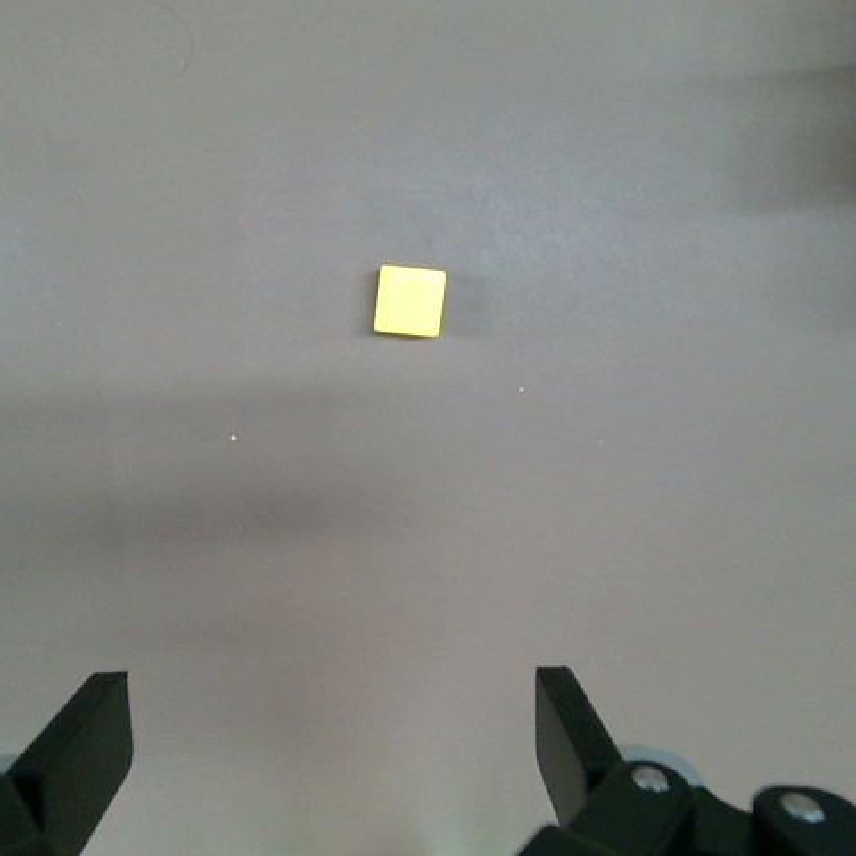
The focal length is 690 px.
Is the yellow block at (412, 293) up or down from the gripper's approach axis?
up

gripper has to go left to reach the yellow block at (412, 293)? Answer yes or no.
no

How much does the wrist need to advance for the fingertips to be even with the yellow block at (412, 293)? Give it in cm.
37.7 centimeters

